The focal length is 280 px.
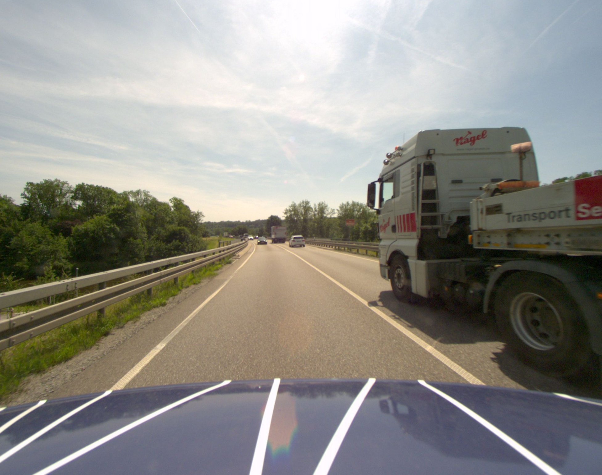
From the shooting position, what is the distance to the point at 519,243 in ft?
14.2

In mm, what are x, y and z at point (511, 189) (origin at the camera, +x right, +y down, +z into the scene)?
(2933, -679, 4251)

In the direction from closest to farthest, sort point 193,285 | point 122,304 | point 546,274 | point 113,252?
point 546,274
point 122,304
point 193,285
point 113,252

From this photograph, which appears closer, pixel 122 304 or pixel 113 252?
pixel 122 304

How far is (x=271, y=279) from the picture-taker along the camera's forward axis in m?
10.7

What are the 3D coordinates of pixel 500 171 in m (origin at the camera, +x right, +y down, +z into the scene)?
(2.78, -0.93, 4.24)

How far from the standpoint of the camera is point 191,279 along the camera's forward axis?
9940 mm

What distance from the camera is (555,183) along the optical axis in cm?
431

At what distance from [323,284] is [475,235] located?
5740mm

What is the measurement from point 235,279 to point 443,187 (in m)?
8.33

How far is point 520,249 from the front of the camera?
431 cm

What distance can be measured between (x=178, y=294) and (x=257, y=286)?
2524 millimetres

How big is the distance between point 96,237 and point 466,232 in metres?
91.9

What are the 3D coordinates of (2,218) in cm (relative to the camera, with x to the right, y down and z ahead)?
(-7616, -474, 6473)

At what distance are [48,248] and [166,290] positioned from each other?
264 ft

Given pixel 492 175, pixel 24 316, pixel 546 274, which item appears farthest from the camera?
pixel 546 274

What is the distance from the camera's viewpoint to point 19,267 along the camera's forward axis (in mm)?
60217

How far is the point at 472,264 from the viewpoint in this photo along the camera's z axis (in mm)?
4285

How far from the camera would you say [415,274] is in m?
5.51

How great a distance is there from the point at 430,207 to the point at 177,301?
21.1 ft

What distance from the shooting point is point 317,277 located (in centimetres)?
1088

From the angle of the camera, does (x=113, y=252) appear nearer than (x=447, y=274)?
No

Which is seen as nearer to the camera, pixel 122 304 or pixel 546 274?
pixel 546 274
